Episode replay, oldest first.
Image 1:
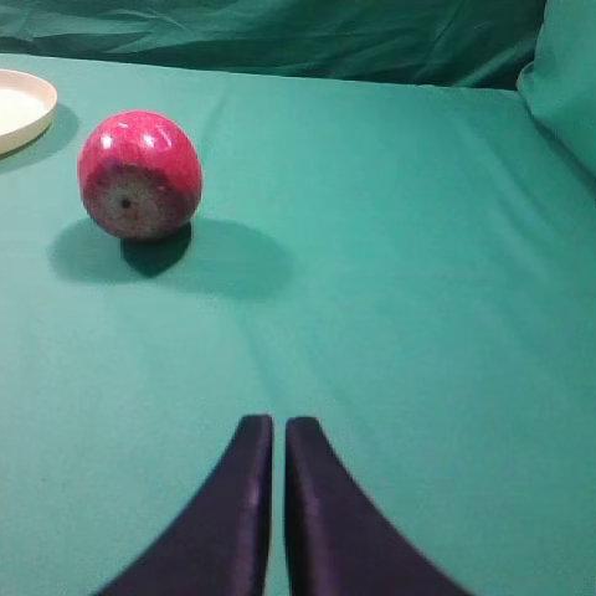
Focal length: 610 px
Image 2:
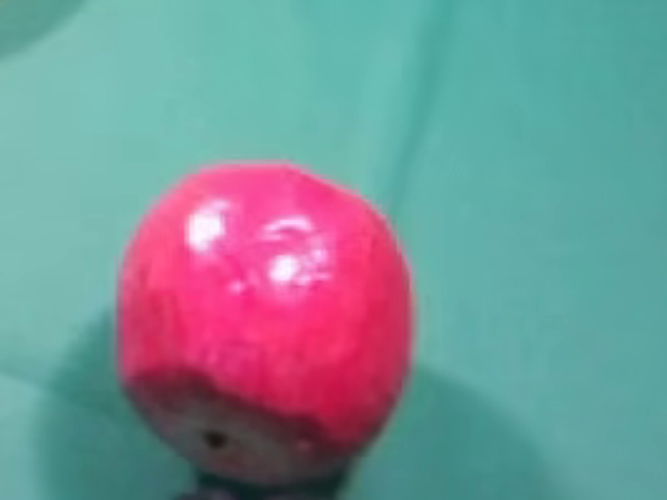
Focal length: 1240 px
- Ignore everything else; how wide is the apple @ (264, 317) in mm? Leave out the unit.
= 72
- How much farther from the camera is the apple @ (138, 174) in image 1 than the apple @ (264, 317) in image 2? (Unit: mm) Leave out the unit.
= 81
